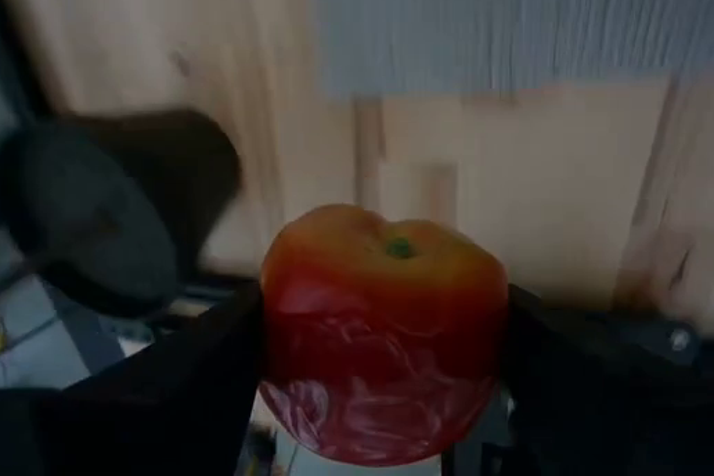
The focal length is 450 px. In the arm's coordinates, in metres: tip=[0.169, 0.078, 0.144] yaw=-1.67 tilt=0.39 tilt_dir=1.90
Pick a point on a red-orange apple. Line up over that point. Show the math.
Red-orange apple: pixel (382, 323)
Where the gripper would land: (387, 309)
Offset right in the picture ~ 0.005 m
Offset up in the picture ~ 0.016 m (measured parallel to the ground, though from here the point appears below the landing spot)
Picture right, in the arm's axes = (cos(yaw), sin(yaw)) = (cos(-1.67), sin(-1.67)) = (-0.099, -0.995)
Picture up, in the arm's axes = (-sin(yaw), cos(yaw)) = (0.995, -0.099)
Move = offset right * picture right + offset up * picture up = 0.005 * (-0.099, -0.995) + 0.016 * (0.995, -0.099) = (0.015, -0.007) m
Target = tip + move = (0.169, 0.078) + (0.015, -0.007) = (0.184, 0.071) m
Length of the move = sqrt(0.015**2 + (-0.007)**2) = 0.017 m
Already lined up (within 0.02 m)? 0.017 < 0.02, so yes
